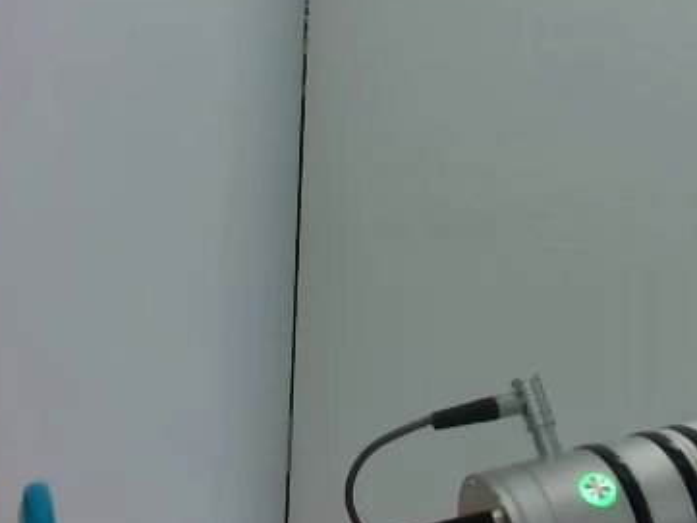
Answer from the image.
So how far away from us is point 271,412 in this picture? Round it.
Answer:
91 cm
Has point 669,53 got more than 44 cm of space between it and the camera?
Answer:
yes
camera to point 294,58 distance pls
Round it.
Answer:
93 cm
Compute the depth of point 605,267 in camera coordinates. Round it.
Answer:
86 cm
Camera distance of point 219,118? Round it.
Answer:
82 cm
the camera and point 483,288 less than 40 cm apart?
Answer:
no
